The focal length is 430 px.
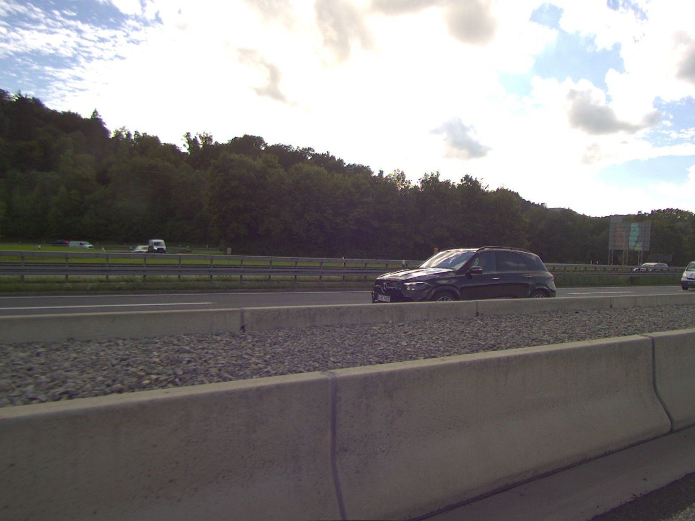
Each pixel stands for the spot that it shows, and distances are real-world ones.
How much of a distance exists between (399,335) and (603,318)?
3624mm

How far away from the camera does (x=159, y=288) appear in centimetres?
1729

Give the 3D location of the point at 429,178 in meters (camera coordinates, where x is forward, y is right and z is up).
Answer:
(58.11, 11.19, 10.81)

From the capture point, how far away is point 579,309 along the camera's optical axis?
7.01 meters

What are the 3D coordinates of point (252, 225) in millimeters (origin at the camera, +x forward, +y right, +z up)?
(54886, -12074, 4263)

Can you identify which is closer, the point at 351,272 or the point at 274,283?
the point at 274,283

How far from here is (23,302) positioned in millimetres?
11748

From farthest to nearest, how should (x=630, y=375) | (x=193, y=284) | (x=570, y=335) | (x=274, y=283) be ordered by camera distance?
(x=274, y=283)
(x=193, y=284)
(x=570, y=335)
(x=630, y=375)

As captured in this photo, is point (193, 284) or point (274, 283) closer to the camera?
point (193, 284)

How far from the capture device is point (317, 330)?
4687mm

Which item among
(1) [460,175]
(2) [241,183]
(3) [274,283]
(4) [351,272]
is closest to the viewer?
(3) [274,283]

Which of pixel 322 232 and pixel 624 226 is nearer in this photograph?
pixel 322 232

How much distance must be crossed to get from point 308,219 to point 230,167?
11.4 m

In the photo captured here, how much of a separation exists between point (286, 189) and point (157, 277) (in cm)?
3586

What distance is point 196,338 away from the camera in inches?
159

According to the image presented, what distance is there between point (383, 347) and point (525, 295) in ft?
13.3

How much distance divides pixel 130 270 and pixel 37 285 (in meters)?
3.05

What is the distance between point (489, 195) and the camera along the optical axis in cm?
6235

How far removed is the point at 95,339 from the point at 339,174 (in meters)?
53.6

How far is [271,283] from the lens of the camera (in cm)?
1965

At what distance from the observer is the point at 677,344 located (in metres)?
4.41

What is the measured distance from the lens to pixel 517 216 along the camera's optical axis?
195 ft

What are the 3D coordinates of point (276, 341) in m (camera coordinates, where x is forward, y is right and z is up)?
(4.08, -0.67, -0.74)
